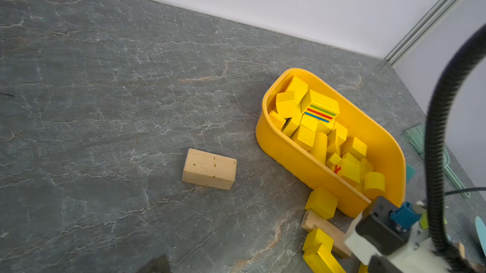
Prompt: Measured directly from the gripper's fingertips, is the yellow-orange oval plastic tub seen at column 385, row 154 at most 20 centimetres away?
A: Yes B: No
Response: B

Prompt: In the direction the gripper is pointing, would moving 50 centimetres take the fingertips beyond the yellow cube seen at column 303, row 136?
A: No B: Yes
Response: B

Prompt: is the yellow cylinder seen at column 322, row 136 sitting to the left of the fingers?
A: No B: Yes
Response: A

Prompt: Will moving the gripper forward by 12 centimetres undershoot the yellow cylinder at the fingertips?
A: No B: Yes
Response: B

